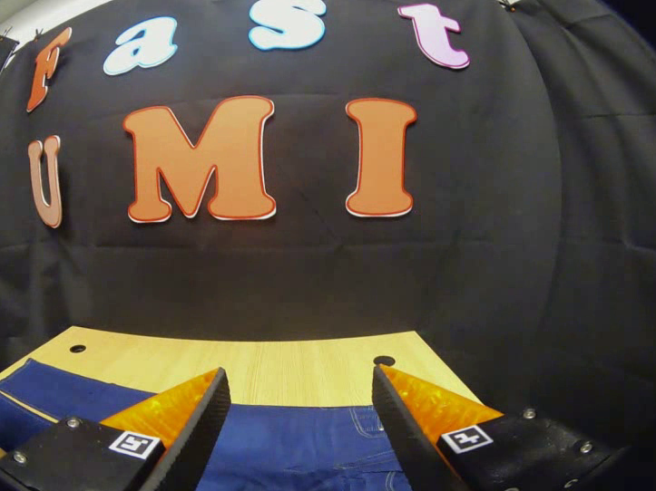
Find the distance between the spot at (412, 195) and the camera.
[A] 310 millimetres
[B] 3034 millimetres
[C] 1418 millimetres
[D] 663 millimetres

[D]

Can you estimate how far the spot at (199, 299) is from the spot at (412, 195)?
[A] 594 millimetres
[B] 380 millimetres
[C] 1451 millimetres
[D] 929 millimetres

[A]

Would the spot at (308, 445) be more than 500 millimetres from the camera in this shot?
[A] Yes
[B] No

[B]

